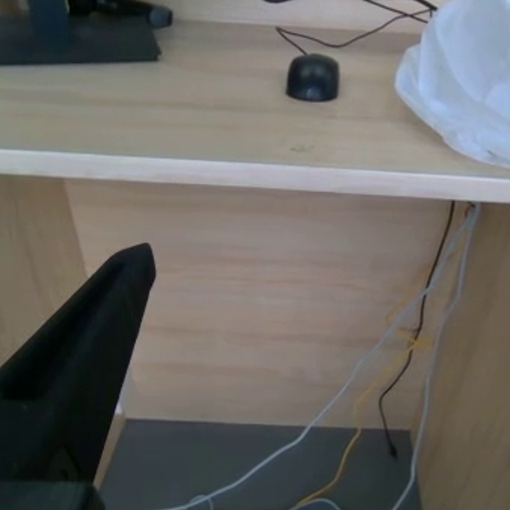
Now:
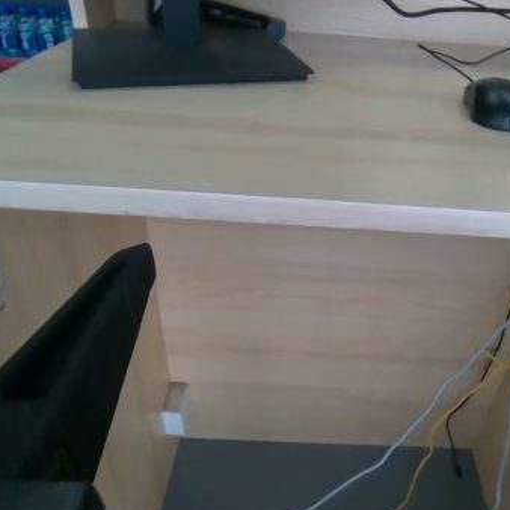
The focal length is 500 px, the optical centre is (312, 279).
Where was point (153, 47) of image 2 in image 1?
[20, 31]
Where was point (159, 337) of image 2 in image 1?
hidden
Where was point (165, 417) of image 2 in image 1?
hidden
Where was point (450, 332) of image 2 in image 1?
[370, 313]
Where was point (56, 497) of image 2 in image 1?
on the gripper
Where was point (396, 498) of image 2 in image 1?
[326, 476]
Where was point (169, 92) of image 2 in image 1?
[14, 70]
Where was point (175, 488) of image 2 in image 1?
[114, 463]
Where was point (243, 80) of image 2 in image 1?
[92, 60]
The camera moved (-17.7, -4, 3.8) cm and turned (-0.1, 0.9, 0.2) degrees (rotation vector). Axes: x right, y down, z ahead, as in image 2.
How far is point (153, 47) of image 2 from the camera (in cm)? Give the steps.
In image 1: (20, 31)
Lens distortion: small
Corrected for the turn = (20, 31) rotated by (0.1, -0.9, -0.2) degrees = (8, 29)
Disparity in x = 8 - 153 = -145 px
Pixels from centre = 8 - 312 = -304 px
Depth = (focal length * move right - pixels from centre * move ahead) / disparity = (500 * (-17.7) - (-304) * 3.8) / (-145) = (-8850 - (-1155.2)) / (-145) = -7694.8 / (-145) = 53.1 cm
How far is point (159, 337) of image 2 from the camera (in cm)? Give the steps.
In image 1: hidden, so can't triangulate
Depth ~ 101.8 cm
